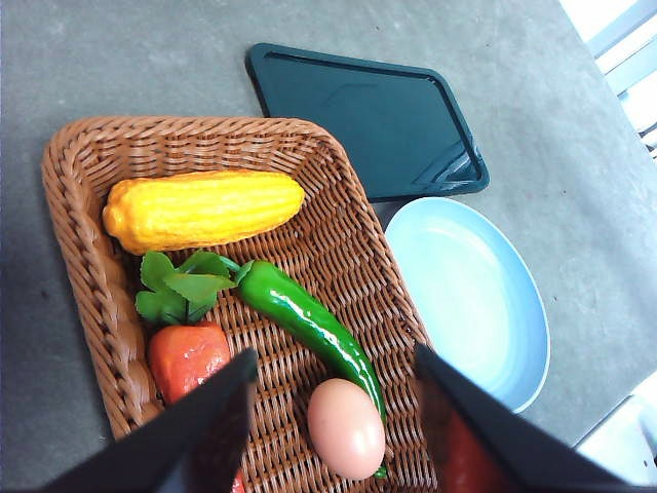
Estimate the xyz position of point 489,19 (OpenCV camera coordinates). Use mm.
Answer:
(236, -364, 752)

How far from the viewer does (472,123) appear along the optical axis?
592 millimetres

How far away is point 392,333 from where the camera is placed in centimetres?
32.5

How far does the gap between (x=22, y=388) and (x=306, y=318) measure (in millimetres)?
156

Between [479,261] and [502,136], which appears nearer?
[479,261]

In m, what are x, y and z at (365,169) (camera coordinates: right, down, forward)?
(0.023, -0.072, 0.443)

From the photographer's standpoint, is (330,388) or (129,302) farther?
(330,388)

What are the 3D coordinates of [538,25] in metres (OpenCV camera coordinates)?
(0.359, -0.404, 0.857)

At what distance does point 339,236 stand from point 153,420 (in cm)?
26.5

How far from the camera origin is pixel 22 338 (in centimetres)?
25.1

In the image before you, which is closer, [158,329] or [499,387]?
[158,329]

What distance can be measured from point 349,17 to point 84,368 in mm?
460

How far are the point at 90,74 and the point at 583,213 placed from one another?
60.6 cm

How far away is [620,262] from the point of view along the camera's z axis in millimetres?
644

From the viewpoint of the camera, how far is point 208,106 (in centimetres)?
38.3

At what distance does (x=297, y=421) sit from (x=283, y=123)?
0.202 m

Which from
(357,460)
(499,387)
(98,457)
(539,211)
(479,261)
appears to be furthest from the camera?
(539,211)

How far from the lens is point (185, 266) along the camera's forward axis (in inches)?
10.31

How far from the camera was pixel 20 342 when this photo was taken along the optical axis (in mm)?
250

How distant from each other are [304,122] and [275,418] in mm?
206

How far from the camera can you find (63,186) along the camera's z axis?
0.232 metres

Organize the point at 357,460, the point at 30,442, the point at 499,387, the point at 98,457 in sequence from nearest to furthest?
1. the point at 98,457
2. the point at 30,442
3. the point at 357,460
4. the point at 499,387

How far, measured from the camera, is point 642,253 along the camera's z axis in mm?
693
